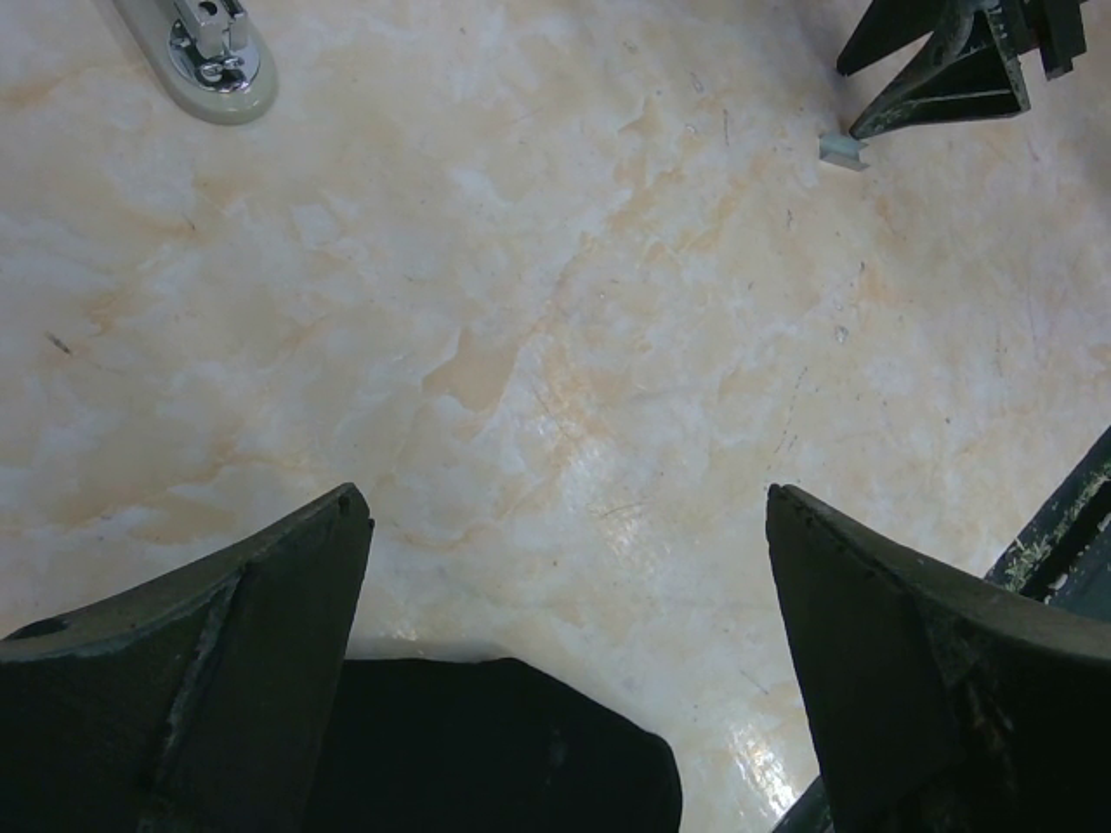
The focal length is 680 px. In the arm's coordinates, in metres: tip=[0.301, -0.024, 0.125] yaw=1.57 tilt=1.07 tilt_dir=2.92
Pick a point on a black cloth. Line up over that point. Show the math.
Black cloth: pixel (453, 747)
Spot straight below the gripper: (459, 514)
Gap right in the image ≈ -0.004 m
Gap up in the image ≈ -0.079 m
Image right, in the arm's axes = (cos(yaw), sin(yaw)) = (cos(1.57), sin(1.57)) = (0.001, 1.000)
Image up, in the arm's axes = (-sin(yaw), cos(yaw)) = (-1.000, 0.001)
Move = gap right × image right + gap up × image up = -0.004 × (0.001, 1.000) + (-0.079) × (-1.000, 0.001) = (0.079, -0.004) m
New position = tip + move = (0.301, -0.024) + (0.079, -0.004) = (0.380, -0.028) m
Length of the move = √(0.079² + (-0.004)²) = 0.079 m
Lined up before moving (within 0.02 m)? 0.079 ≥ 0.02, so no
